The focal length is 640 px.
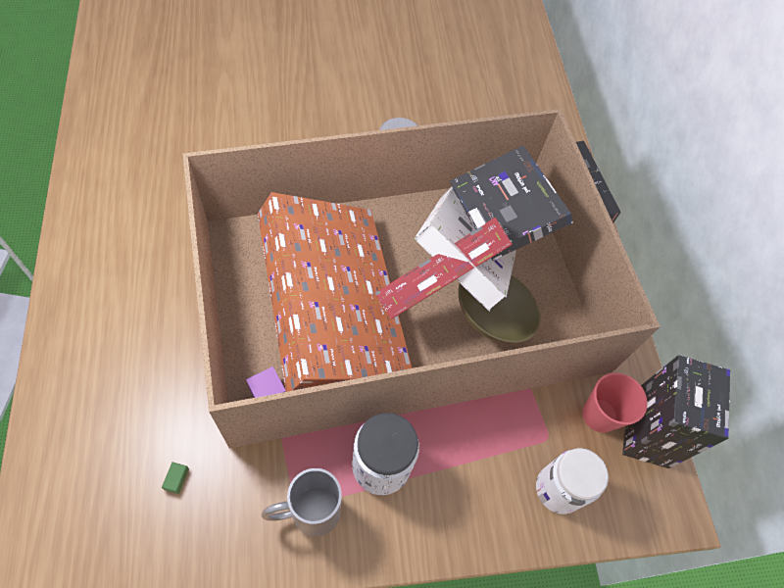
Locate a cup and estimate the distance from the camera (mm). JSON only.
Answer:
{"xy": [614, 403], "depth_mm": 979}

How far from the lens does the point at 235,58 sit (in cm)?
127.6

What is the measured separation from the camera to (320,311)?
90.2 centimetres

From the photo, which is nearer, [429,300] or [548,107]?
[429,300]

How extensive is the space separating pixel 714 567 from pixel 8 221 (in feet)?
7.691

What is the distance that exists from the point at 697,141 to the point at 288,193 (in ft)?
2.424

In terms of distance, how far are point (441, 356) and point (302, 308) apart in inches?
9.70

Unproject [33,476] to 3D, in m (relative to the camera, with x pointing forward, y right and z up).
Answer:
(0.875, -0.489, -0.250)

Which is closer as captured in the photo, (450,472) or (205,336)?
(205,336)

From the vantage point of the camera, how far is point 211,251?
1.061 metres

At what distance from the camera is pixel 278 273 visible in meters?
0.921

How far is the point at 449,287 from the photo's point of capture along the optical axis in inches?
41.93

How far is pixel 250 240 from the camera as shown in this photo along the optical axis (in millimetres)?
1077

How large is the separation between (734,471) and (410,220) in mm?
713

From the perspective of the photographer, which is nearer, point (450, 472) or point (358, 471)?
point (358, 471)

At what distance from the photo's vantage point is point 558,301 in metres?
1.070

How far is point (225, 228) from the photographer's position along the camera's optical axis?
108.4 cm

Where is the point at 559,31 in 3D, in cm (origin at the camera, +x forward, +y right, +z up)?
(174.1, 45.4, 71.2)

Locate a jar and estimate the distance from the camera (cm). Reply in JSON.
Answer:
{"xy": [571, 481], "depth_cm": 82.4}
